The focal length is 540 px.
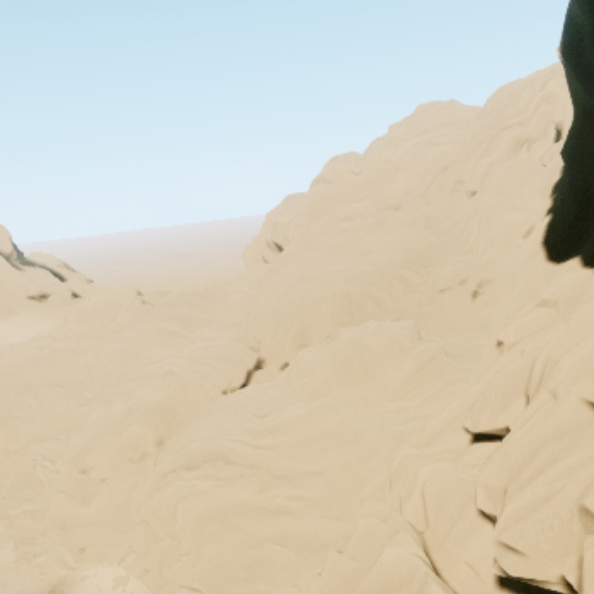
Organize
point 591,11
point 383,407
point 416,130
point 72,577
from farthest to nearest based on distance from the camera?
point 416,130 > point 72,577 > point 383,407 > point 591,11

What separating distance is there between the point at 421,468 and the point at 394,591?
2.82m

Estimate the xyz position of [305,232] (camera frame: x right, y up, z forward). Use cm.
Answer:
(70, 496, 4475)

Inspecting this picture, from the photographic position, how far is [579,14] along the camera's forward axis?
11.0 metres

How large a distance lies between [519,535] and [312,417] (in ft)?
74.8

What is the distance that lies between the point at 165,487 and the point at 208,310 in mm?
20841

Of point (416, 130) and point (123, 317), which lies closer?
point (123, 317)

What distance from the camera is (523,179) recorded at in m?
35.5

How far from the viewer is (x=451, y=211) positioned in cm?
4005

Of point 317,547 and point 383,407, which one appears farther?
point 383,407

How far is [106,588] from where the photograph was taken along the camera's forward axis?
107ft

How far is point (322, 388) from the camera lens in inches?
1206

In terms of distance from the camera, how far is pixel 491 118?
41.2 m

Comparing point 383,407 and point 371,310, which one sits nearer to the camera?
point 383,407

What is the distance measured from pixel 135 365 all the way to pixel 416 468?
3221 centimetres

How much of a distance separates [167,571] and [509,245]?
28.6 m

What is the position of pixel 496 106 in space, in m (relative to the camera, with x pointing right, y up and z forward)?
(14.59, 13.66, 41.69)

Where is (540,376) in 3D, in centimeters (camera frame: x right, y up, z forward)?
(420, -142, 929)

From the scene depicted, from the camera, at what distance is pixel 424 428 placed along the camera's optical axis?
45.6 ft

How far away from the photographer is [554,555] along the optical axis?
6102mm

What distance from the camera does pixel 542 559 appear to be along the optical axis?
20.2ft

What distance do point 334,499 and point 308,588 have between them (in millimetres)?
4212

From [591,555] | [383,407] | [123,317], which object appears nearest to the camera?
[591,555]
